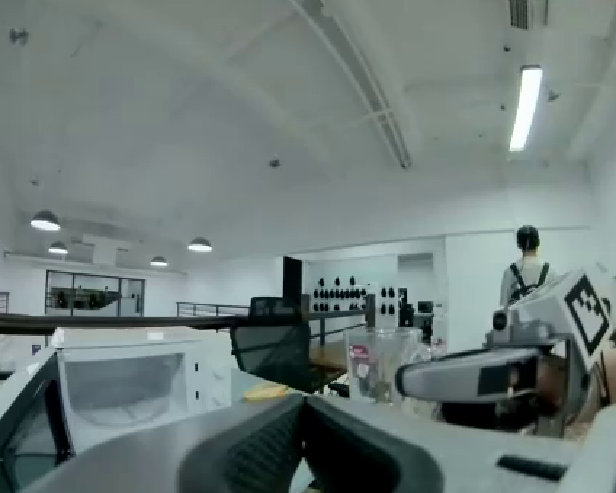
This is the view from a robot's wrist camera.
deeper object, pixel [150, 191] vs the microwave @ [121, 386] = pixel [150, 191]
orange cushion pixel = orange cushion not visible
